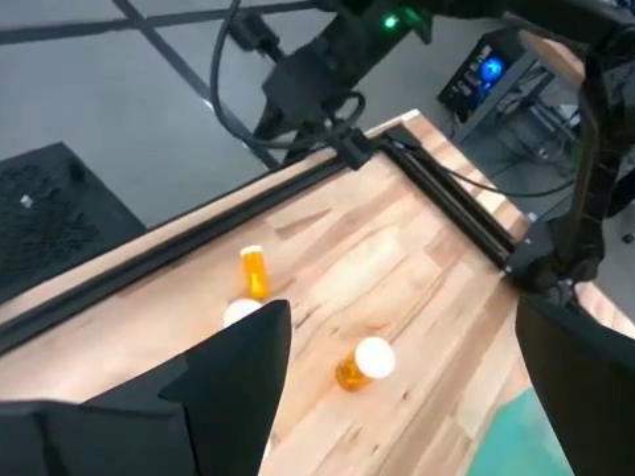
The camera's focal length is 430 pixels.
estimated depth of point (382, 386) (inches) = 20.2
depth reading for point (343, 340) (inches) = 20.8
nearer item, point (373, 138) vs point (372, 233) = point (372, 233)
Euclidean distance point (372, 23) to point (343, 340) (inches) = 13.9
